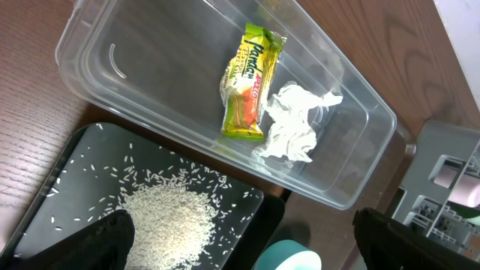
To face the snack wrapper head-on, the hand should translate 0.6 cm to the right and 1.5 cm up.
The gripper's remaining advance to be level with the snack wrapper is 17.9 cm.
